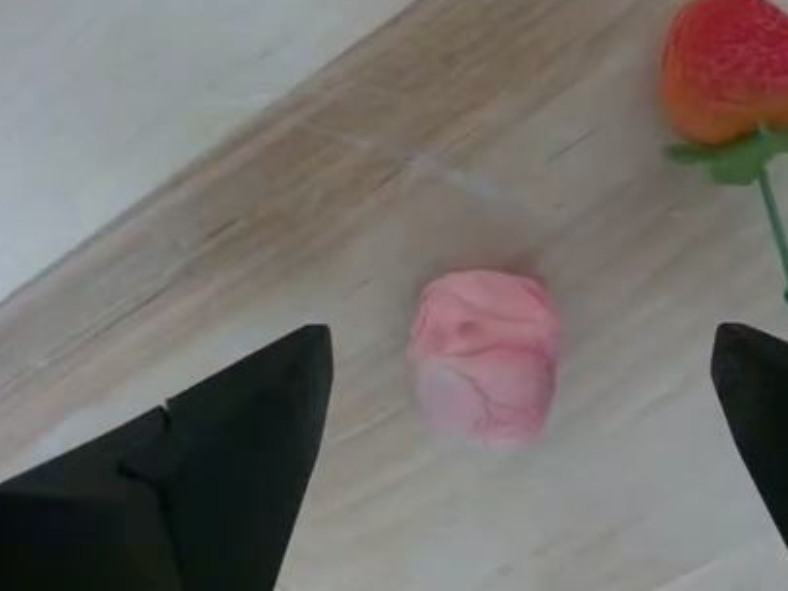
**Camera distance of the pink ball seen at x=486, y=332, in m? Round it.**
0.10m or so.

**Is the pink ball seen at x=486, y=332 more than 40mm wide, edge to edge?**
no

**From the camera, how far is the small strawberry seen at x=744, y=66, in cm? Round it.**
The depth is 9cm.

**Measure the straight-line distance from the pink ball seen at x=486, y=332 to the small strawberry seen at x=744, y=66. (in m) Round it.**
I get 0.06m.

